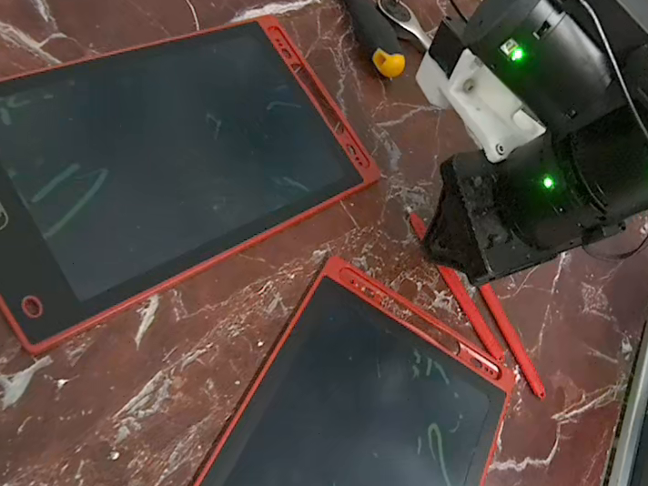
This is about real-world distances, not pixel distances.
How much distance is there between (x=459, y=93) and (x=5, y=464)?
279 millimetres

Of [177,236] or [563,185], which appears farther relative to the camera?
[177,236]

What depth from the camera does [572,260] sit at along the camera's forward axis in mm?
459

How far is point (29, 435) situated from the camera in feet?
1.066

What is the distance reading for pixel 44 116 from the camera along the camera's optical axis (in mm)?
386

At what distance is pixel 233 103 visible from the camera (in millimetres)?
426

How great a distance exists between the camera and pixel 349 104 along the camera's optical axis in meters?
0.458

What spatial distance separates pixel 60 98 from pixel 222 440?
20.6 cm

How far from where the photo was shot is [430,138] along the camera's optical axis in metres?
0.468

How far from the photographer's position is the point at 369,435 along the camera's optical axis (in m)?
0.360

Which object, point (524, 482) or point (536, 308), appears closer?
point (524, 482)

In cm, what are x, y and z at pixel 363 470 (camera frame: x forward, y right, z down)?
(35.1, 2.6, 11.7)

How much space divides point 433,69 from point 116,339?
0.735ft

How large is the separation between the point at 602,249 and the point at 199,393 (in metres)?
0.323

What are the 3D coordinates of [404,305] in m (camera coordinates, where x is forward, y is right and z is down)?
(0.402, 0.056, 0.037)

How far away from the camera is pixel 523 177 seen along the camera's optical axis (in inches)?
12.13

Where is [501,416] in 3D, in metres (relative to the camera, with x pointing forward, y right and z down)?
(0.386, 0.116, 0.104)

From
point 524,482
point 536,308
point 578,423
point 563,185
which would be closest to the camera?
point 563,185

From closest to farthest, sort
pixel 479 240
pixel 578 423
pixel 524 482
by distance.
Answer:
1. pixel 479 240
2. pixel 524 482
3. pixel 578 423

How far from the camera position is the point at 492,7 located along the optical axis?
236 mm

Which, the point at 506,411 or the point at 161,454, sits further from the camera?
the point at 506,411

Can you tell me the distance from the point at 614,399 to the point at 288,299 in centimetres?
24.3

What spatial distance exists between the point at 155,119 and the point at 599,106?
27.3cm
